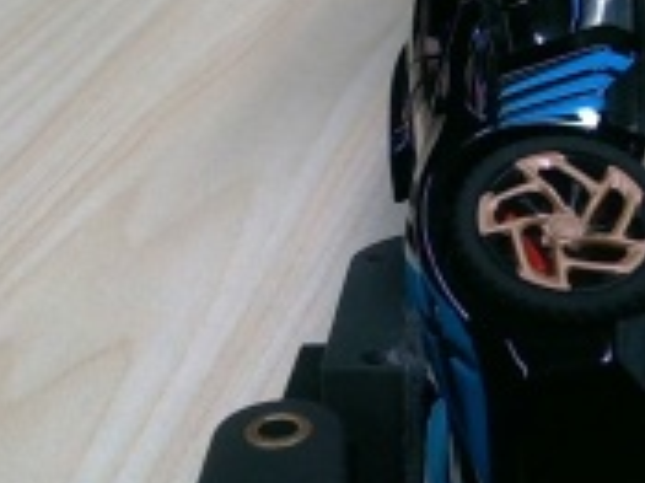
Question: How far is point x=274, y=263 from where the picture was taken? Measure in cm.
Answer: About 16.0 cm.

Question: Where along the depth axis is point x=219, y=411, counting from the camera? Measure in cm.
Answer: About 14.4 cm.

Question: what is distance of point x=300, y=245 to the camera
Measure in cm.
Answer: About 16.1 cm.

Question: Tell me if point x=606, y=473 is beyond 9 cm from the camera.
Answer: No.

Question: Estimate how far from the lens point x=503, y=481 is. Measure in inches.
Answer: About 2.9 in.

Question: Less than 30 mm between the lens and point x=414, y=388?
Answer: No.

